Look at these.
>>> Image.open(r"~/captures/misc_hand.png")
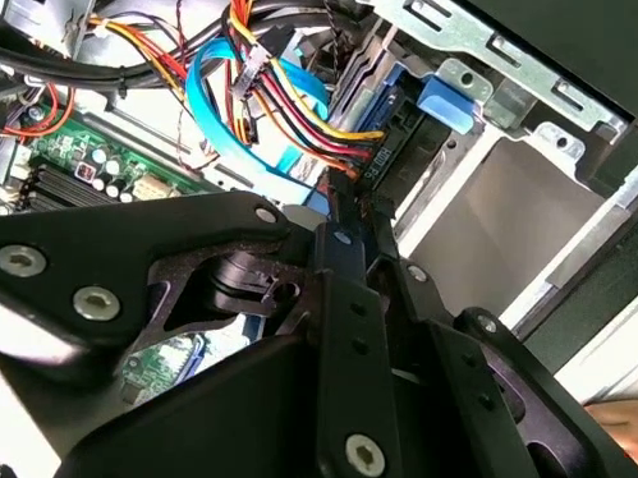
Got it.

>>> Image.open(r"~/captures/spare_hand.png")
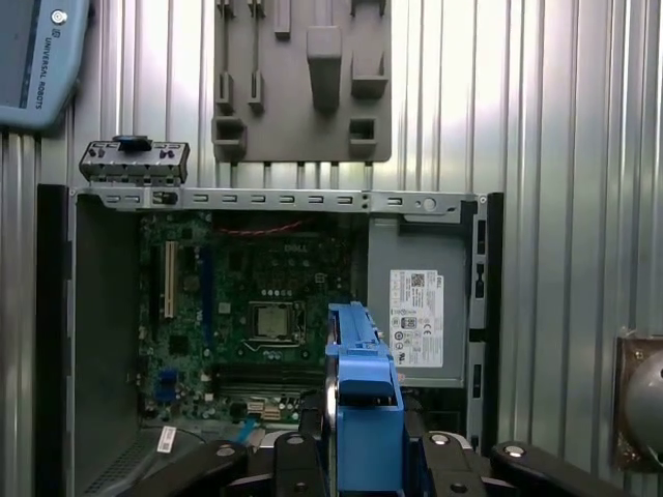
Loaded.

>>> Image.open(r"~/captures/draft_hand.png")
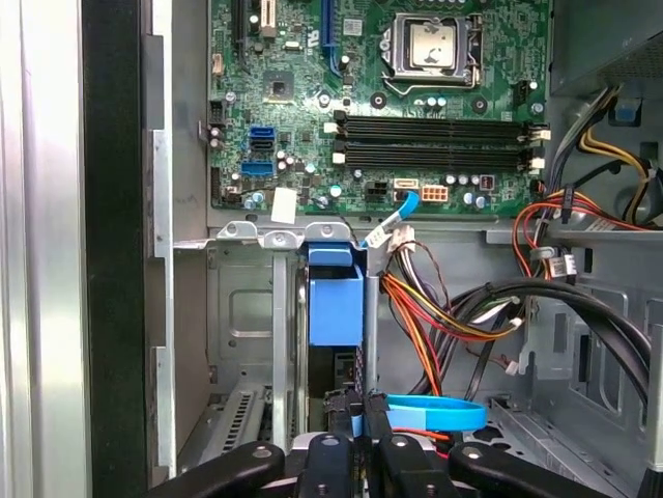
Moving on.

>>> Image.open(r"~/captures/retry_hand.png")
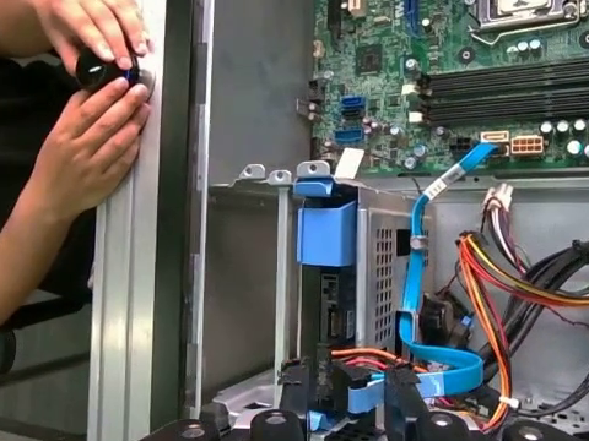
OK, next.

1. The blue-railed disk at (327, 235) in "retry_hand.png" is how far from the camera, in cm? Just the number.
22.4
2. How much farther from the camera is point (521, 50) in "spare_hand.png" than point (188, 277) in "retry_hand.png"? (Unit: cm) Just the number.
23.4
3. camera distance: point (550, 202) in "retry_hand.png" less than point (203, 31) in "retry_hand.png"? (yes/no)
no
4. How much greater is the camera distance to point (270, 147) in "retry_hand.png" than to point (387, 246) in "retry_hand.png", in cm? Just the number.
8.5
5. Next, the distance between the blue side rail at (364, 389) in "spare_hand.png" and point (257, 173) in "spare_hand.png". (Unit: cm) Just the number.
39.2
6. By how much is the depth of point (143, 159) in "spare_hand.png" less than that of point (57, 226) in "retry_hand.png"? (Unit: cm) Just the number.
18.9
